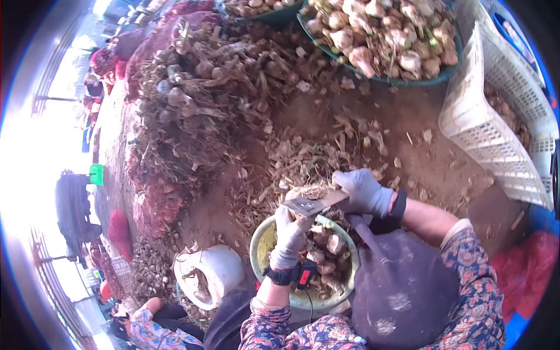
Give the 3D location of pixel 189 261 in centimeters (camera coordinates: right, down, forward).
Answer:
(-38.3, 30.3, 53.5)

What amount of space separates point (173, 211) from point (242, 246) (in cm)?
42.2

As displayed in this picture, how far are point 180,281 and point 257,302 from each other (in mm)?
554

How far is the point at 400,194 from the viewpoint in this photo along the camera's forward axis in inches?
12.04

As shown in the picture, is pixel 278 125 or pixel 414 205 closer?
pixel 414 205

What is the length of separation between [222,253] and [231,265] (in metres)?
0.066

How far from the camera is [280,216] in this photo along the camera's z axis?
0.328 metres

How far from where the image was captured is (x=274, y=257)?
32.5 centimetres

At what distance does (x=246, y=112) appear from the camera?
539 mm

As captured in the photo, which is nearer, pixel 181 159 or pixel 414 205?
pixel 414 205

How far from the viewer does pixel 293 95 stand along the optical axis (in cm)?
59.3

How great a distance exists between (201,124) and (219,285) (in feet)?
1.879

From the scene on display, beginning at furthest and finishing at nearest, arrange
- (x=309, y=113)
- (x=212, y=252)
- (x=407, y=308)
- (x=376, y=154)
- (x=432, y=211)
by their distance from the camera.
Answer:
(x=212, y=252)
(x=309, y=113)
(x=376, y=154)
(x=432, y=211)
(x=407, y=308)

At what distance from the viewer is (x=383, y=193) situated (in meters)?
0.315

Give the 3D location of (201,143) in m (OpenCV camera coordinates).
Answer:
(-0.314, -0.125, 0.554)

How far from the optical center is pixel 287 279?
0.317 meters

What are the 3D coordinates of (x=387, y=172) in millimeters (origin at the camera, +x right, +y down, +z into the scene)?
(298, -24, 511)

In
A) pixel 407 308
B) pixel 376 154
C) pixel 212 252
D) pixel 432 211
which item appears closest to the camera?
pixel 407 308

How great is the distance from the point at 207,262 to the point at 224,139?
1.524 feet

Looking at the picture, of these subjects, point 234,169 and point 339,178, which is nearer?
point 339,178

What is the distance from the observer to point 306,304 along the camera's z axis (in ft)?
1.701

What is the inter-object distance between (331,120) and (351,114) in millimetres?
72

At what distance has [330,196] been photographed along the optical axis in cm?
31.1
